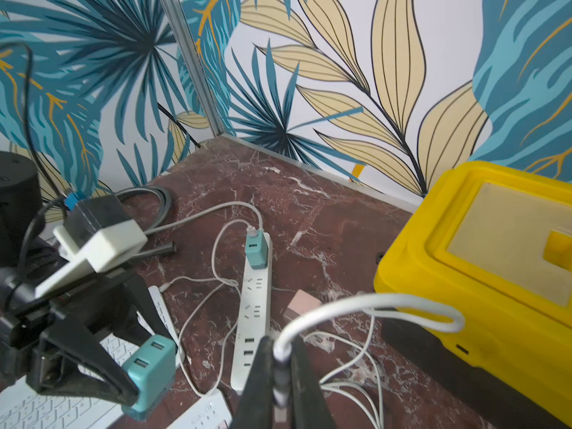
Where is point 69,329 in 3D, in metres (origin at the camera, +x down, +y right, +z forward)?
(0.081, -0.163, 0.177)

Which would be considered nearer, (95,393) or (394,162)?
(95,393)

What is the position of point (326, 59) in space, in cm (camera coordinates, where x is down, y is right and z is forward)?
(-26.0, 7.3, 43.2)

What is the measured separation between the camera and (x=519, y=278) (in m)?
0.170

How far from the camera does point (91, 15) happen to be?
506mm

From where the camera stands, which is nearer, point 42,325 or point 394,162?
point 42,325

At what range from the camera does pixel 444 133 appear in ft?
1.236

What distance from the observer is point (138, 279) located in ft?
0.789

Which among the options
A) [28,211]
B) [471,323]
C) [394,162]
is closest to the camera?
[471,323]

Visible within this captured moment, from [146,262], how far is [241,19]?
1.670ft

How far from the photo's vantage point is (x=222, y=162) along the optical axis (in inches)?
26.28

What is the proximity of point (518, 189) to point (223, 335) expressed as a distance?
379 millimetres

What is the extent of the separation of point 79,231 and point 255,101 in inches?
21.31

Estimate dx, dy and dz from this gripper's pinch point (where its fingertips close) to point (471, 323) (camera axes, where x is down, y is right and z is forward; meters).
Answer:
(0.022, 0.134, 0.080)

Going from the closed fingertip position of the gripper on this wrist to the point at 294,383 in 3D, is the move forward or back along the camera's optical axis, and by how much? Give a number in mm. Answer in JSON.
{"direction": "back", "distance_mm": 24}

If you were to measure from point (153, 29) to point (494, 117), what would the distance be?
74.5 cm

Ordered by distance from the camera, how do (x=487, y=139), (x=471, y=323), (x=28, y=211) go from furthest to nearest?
(x=487, y=139), (x=28, y=211), (x=471, y=323)

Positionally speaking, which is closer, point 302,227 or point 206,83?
point 302,227

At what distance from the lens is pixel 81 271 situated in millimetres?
193

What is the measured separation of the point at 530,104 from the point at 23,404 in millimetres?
764

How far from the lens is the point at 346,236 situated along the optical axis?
0.437 m

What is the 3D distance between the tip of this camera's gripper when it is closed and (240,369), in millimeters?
248

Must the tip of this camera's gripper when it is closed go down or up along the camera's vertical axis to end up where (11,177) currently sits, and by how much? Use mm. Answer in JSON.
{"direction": "up", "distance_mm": 77}

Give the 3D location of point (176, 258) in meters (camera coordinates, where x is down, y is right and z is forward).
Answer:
(0.079, -0.216, 0.467)

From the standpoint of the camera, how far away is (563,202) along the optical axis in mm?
203

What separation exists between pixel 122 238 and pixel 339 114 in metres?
0.429

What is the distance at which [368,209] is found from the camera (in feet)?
1.540
